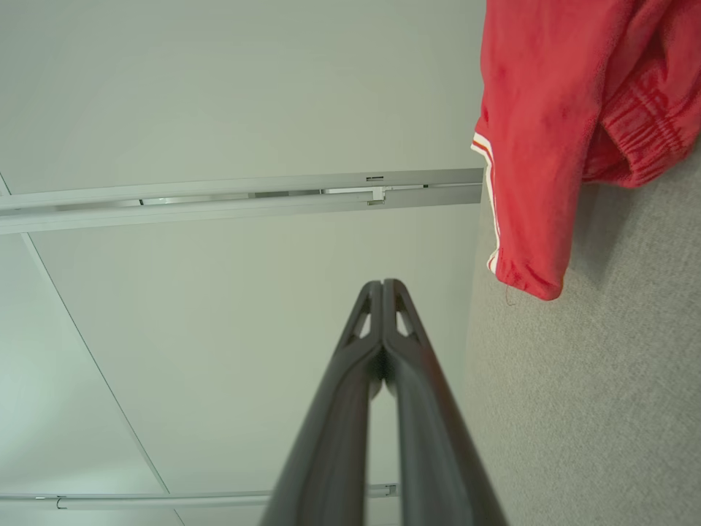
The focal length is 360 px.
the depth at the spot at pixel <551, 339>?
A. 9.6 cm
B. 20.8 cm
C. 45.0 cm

B. 20.8 cm

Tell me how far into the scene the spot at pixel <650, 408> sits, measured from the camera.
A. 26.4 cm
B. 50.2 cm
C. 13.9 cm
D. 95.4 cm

C. 13.9 cm

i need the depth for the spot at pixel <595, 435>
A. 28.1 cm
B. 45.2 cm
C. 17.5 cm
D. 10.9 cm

C. 17.5 cm

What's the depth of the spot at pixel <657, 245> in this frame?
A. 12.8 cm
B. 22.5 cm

A. 12.8 cm

